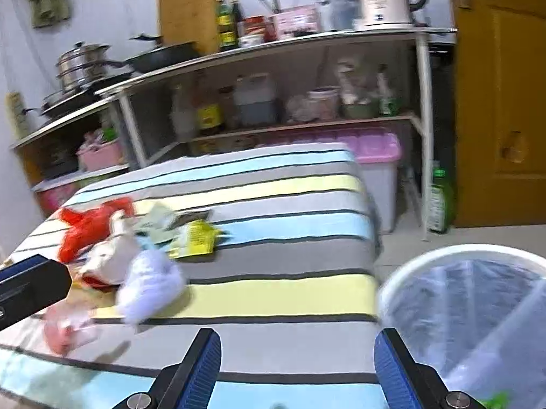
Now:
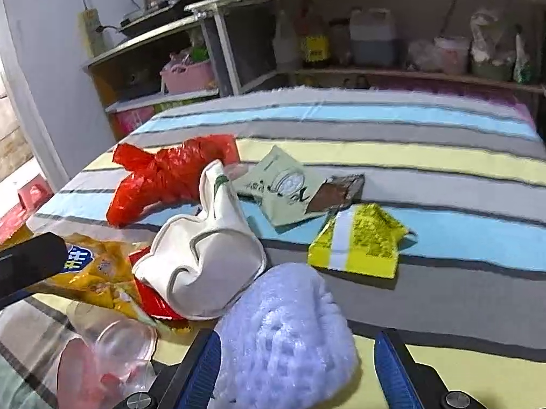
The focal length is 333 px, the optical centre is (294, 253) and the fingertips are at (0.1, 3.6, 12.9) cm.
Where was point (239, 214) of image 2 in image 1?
[137, 244]
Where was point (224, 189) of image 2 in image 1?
[127, 232]
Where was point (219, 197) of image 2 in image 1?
[124, 237]
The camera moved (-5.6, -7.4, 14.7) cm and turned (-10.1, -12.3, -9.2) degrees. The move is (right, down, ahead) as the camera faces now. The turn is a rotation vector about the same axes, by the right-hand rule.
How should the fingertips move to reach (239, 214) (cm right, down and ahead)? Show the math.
Match in image 1: (137, 244)
Lens distortion: too large to triangulate
Depth by eye ≈ 14.3 cm
Right of the camera = (x - centre x) * depth / focal length = (239 - 294) * 14.3 / 333 = -2.4 cm
Down from the camera = (y - centre y) * depth / focal length = (214 - 253) * 14.3 / 333 = -1.7 cm
From the fingertips = (right, down, depth) - fingertips = (-2.4, -1.7, 14.3) - (0.1, 3.6, 12.9) = (-2.5, -5.3, 1.4) cm
Between the fingers? no
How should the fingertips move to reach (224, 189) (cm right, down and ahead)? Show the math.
Match in image 1: (127, 232)
Lens distortion: too large to triangulate
Depth by eye ≈ 15.3 cm
Right of the camera = (x - centre x) * depth / focal length = (224 - 294) * 15.3 / 333 = -3.2 cm
Down from the camera = (y - centre y) * depth / focal length = (189 - 253) * 15.3 / 333 = -2.9 cm
From the fingertips = (right, down, depth) - fingertips = (-3.2, -2.9, 15.3) - (0.1, 3.6, 12.9) = (-3.3, -6.5, 2.4) cm
Between the fingers? no
